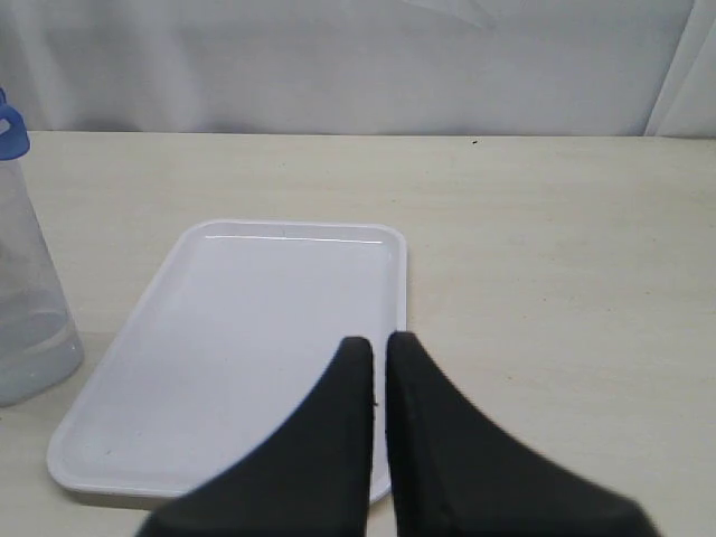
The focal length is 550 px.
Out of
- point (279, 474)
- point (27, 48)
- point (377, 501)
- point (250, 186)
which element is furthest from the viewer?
point (27, 48)

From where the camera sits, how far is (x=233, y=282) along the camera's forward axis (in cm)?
45.3

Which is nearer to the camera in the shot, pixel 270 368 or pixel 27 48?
pixel 270 368

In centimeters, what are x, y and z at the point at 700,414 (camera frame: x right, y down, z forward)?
(21.4, 10.7, 34.6)

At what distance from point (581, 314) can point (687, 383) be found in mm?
81

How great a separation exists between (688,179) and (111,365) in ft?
1.90

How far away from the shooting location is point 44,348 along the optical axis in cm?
36.3

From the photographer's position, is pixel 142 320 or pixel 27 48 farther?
pixel 27 48

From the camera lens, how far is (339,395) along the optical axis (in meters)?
0.09

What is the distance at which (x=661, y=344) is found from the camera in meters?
0.40

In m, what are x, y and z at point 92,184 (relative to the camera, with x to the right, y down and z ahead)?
(-0.279, -0.063, 0.587)

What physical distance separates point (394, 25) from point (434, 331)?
1.243ft

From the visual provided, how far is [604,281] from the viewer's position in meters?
0.45

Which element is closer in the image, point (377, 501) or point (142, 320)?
point (377, 501)

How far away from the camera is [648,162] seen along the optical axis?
2.042 ft

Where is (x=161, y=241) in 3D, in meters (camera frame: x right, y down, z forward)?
(-0.176, -0.002, 0.501)

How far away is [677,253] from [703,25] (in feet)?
0.89

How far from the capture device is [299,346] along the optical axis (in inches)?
15.50

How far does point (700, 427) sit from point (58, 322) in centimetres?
41.2

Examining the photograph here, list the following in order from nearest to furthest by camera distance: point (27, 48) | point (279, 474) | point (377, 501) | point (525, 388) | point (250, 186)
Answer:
point (279, 474) → point (377, 501) → point (525, 388) → point (250, 186) → point (27, 48)

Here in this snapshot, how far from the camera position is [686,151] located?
64.5 cm

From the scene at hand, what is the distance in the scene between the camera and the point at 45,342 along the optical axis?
0.36 meters

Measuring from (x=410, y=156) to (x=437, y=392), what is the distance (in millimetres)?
570
